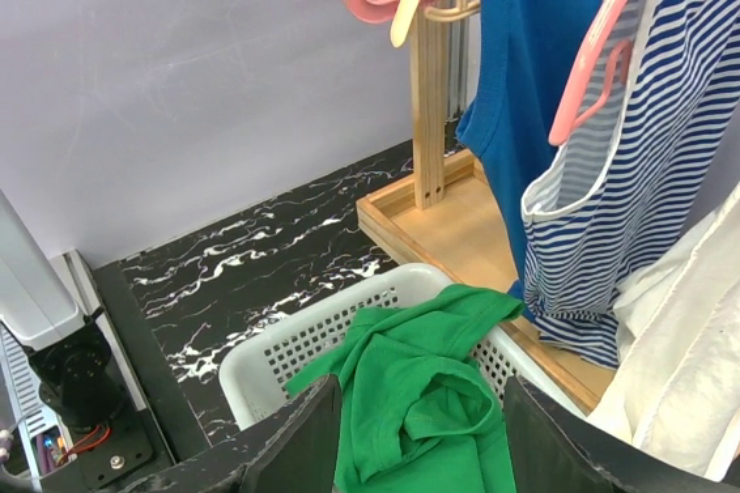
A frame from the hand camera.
[request] Is the plain blue garment at (532, 38) within 9 inches of the gripper's fingertips, taking the shortest straight path?
[reply] No.
[request] From the gripper's fingertips, is the striped cloth at (617, 222) at most 20 inches away in a straight line?
[reply] Yes.
